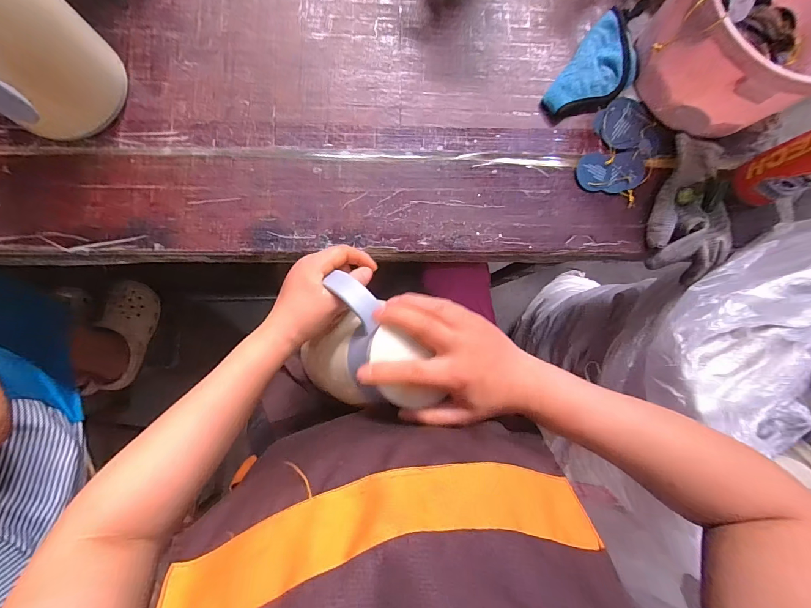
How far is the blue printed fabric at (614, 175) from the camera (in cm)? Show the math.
Edge pixels: (574, 175), (646, 171)
Real span ≈ 9.8 cm
Span in the image = √((646 - 574)² + (175 - 171)²) = 72 px
Focal length ≈ 350 px
Depth = focal length × real span / span in the image = 350 × 9.8 / 72 = 47.6 cm
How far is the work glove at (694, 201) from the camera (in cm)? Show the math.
Edge pixels: (723, 148), (679, 281)
Real span ≈ 18.9 cm
Span in the image = √((723 - 679)² + (281 - 148)²) = 140 px
Depth = focal length × real span / span in the image = 350 × 18.9 / 140 = 47.2 cm
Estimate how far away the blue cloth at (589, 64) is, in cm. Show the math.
Edge pixels: (626, 18), (552, 124)
Real span ≈ 17.5 cm
Span in the image = √((626 - 552)² + (124 - 18)²) = 129 px
Depth = focal length × real span / span in the image = 350 × 17.5 / 129 = 47.5 cm
